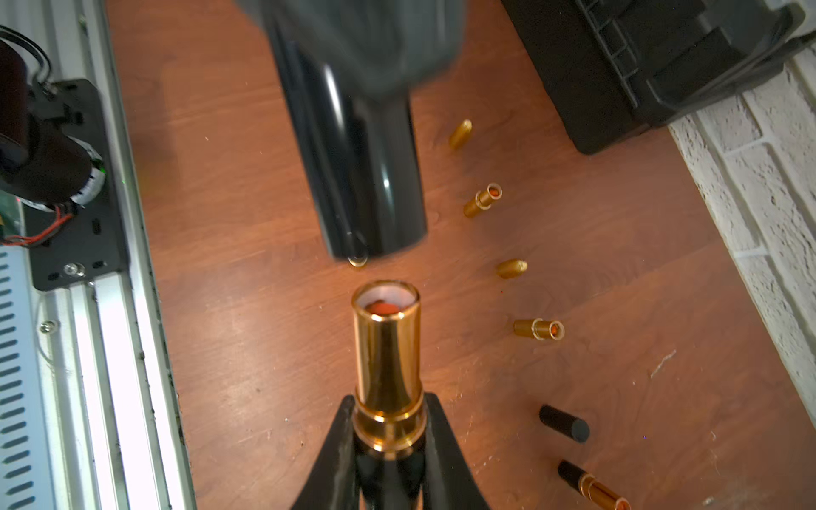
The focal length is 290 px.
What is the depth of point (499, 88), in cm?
39.0
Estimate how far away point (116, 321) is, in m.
0.265
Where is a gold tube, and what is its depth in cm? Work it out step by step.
Location: (383, 422)
Edge pixels: (389, 280), (389, 459)
Size in the image = 459 − 280 = 179 px
Actual size ≈ 4.1 cm
Depth = focal length × actual size ÷ size in the image = 290 × 4.1 ÷ 179 = 6.6 cm
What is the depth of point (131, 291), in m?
0.275
